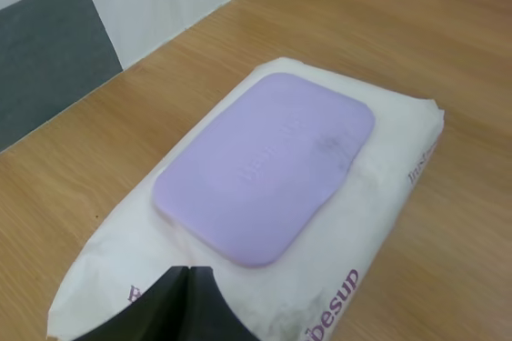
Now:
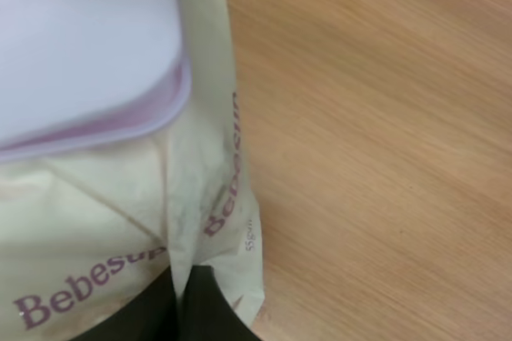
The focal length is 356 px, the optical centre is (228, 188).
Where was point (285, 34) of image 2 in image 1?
[441, 182]
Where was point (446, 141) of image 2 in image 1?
out of view
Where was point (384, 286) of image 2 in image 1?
out of view
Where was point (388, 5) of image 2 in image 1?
out of view
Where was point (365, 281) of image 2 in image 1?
out of view
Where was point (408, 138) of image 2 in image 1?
out of view
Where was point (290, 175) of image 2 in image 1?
[440, 327]
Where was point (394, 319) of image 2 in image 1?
out of view
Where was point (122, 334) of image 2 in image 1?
on the gripper
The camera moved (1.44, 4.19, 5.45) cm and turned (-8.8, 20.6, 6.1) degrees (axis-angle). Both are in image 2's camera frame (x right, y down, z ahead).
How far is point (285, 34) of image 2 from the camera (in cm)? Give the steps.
Match in image 1: (441, 182)
Lens distortion: small
Corrected for the turn = (441, 182) rotated by (8.8, -20.6, -6.1) degrees = (290, 117)
Shift in y = 117 - 34 = 83 px
Pixels from centre = 117 - 188 = -71 px
Depth = (focal length * move down - pixels from centre * move ahead) / shift = (356 * 4.19 - (-71) * 5.45) / 83 = (1491.64 - (-386.95)) / 83 = 1878.59 / 83 = 22.6 cm
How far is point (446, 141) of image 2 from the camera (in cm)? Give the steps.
Match in image 1: out of view, so can't triangulate
Depth ~ 21.3 cm
